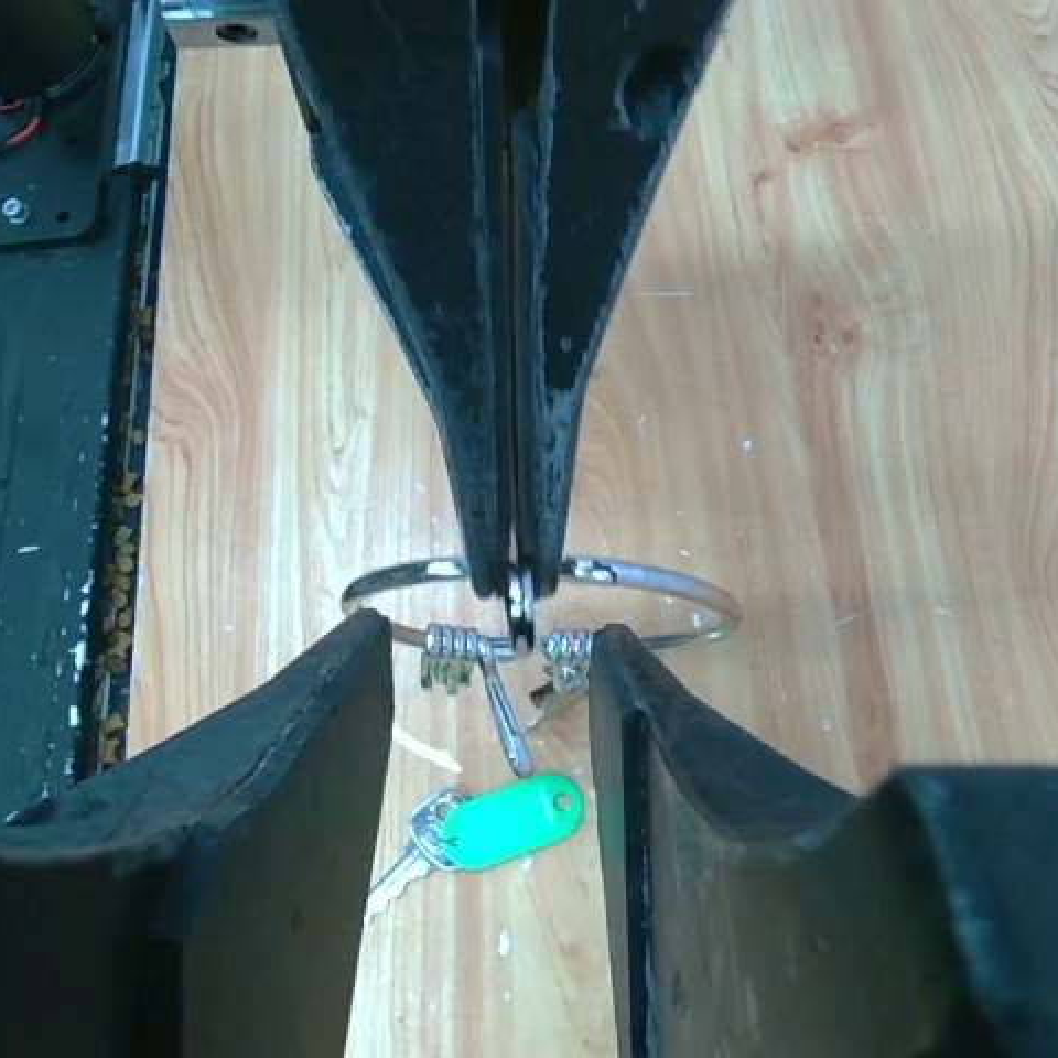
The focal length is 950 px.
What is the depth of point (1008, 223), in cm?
36.3
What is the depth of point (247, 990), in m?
0.075
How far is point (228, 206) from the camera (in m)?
0.412
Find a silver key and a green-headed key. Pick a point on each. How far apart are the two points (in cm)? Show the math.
Silver key: pixel (422, 858), depth ≈ 32.2 cm
Green-headed key: pixel (512, 821), depth ≈ 31.9 cm
Offset in the image plane ≈ 3.4 cm
Depth offset = 32.2 − 31.9 = 0.3 cm
Straight-line distance = √(offset in the image plane² + depth offset²) = √(3.4² + 0.3²) = 3.4 cm
